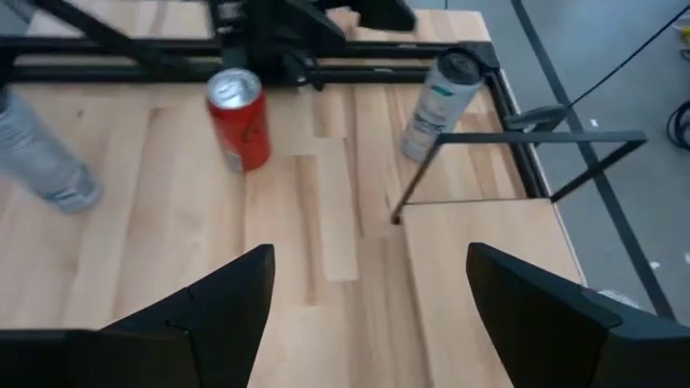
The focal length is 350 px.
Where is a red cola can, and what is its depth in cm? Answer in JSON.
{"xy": [235, 97], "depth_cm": 36.3}
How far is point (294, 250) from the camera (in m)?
0.425
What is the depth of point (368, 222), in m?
0.452
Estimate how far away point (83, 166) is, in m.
0.397
